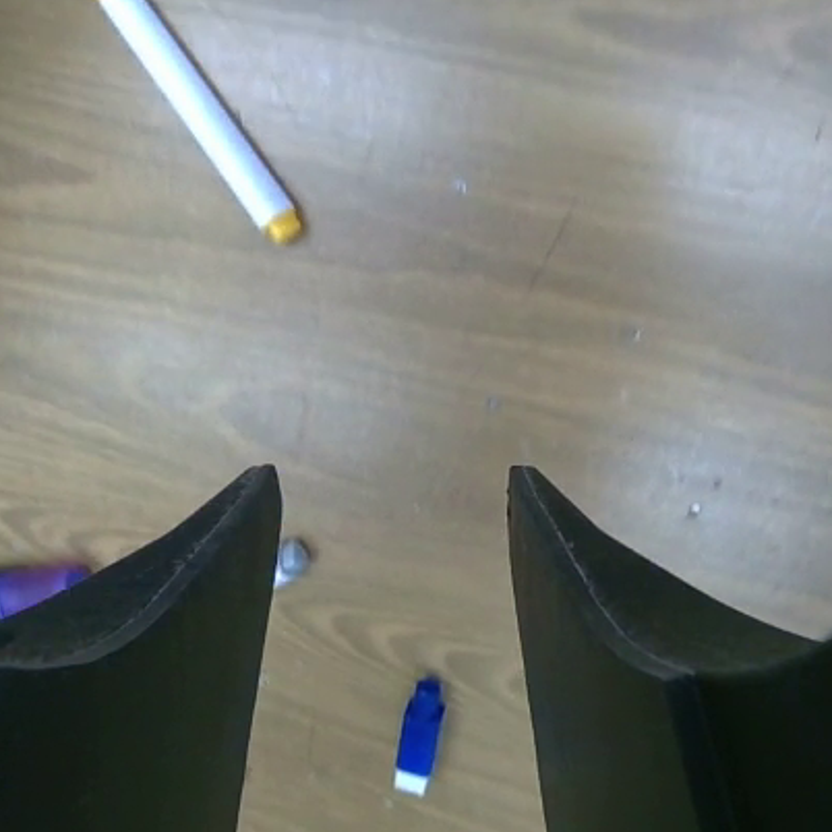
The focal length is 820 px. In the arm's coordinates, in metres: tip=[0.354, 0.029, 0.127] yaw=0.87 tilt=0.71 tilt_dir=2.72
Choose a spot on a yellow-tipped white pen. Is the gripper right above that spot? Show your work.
Yellow-tipped white pen: pixel (170, 75)
Spot straight below the gripper: (487, 375)
Error right in the image ≈ -0.097 m
Error up in the image ≈ 0.093 m
Image right, in the arm's axes = (cos(yaw), sin(yaw)) = (cos(0.87), sin(0.87)) = (0.645, 0.764)
Image up, in the arm's axes = (-sin(yaw), cos(yaw)) = (-0.764, 0.645)
Move = error right × image right + error up × image up = -0.097 × (0.645, 0.764) + 0.093 × (-0.764, 0.645) = (-0.134, -0.014) m
Goal = tip + move = (0.354, 0.029) + (-0.134, -0.014) = (0.220, 0.015) m
Length of the move = √((-0.134)² + (-0.014)²) = 0.135 m
Lined up (within 0.02 m)? 0.135 ≥ 0.02, so no
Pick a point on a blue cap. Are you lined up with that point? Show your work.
Blue cap: pixel (419, 731)
Spot straight below the gripper: (487, 375)
Error right in the image ≈ -0.023 m
Error up in the image ≈ -0.125 m
Image right, in the arm's axes = (cos(yaw), sin(yaw)) = (cos(0.87), sin(0.87)) = (0.645, 0.764)
Image up, in the arm's axes = (-sin(yaw), cos(yaw)) = (-0.764, 0.645)
Move = error right × image right + error up × image up = -0.023 × (0.645, 0.764) + (-0.125) × (-0.764, 0.645) = (0.081, -0.098) m
Goal = tip + move = (0.354, 0.029) + (0.081, -0.098) = (0.435, -0.069) m
Length of the move = √(0.081² + (-0.098)²) = 0.127 m
Lined up (within 0.02 m)? 0.127 ≥ 0.02, so no
